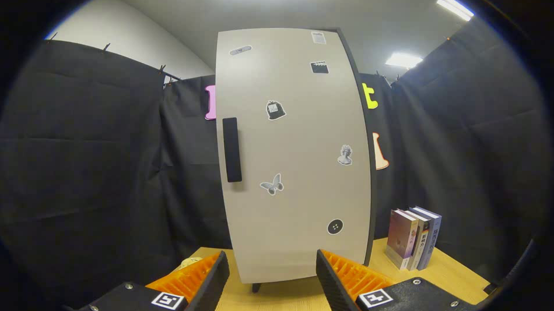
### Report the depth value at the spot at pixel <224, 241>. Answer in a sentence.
That's 91.7 centimetres.

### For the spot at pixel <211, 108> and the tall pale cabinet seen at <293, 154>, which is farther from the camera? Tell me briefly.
Probably the spot at pixel <211, 108>.

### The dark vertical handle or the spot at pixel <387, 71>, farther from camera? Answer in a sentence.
It's the spot at pixel <387, 71>.

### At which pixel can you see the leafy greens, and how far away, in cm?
I can't find the leafy greens in this picture.

